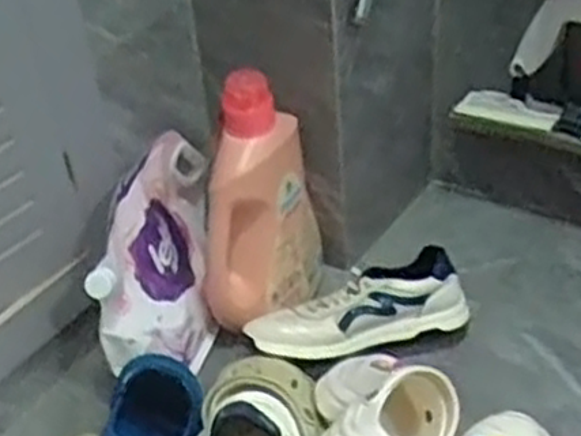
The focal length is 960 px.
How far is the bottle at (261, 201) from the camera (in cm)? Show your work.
Endpoints: (250, 68), (238, 332)
Actual size ≈ 31.7 cm
Apparent size = √((250 - 238)² + (332 - 68)²) = 264 px
Depth = focal length × actual size / apparent size = 960 × 31.7 / 264 = 115.3 cm
